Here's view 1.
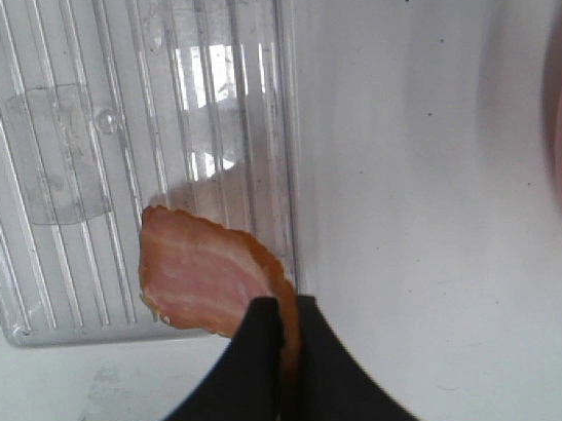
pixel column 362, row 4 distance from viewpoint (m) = 0.170
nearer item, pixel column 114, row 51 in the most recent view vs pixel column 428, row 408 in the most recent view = pixel column 114, row 51 in the most recent view
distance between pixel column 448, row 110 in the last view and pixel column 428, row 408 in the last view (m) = 0.132
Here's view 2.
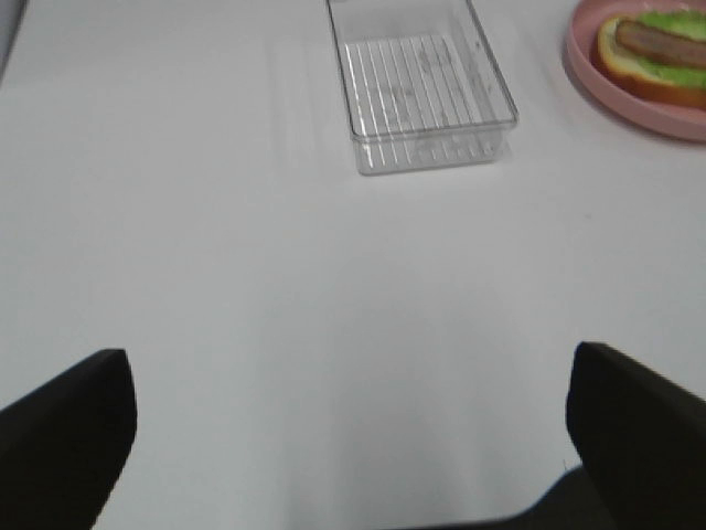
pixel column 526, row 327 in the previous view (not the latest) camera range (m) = 0.215
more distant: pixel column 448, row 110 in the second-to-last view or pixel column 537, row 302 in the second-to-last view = pixel column 537, row 302 in the second-to-last view
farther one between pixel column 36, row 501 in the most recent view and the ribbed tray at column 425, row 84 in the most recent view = ribbed tray at column 425, row 84 in the most recent view
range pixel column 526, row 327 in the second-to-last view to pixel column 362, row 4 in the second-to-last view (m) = 0.147
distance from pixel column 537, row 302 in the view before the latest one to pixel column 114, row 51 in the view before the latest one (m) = 0.190
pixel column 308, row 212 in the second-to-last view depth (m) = 0.196
